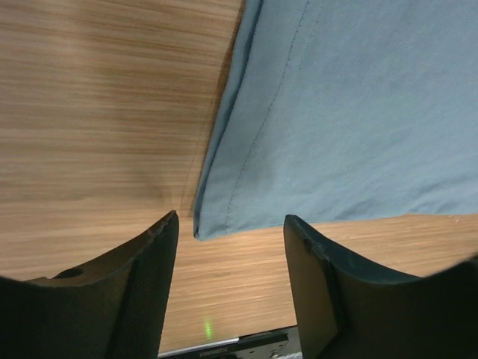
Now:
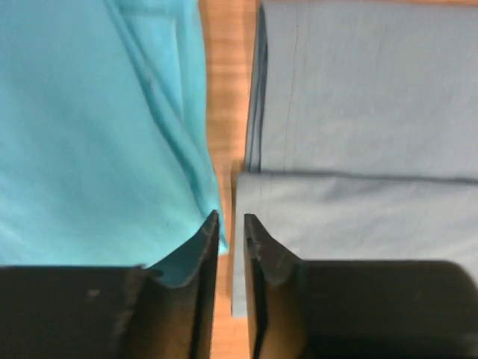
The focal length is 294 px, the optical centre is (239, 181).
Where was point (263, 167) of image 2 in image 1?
out of view
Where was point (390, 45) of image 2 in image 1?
out of view
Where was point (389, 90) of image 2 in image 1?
out of view
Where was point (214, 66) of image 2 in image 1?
out of view
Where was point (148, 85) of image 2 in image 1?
out of view
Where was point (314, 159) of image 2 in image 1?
out of view
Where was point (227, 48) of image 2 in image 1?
out of view
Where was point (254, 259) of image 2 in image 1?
on the gripper
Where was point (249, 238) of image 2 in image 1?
on the gripper
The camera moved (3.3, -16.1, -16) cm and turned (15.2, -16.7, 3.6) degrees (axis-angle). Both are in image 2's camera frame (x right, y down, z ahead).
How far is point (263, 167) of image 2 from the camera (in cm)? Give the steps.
Match in image 1: out of view, so can't triangulate
Depth ≈ 19.7 cm
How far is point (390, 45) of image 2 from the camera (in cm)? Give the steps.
Match in image 1: out of view, so can't triangulate
Depth ≈ 16.7 cm
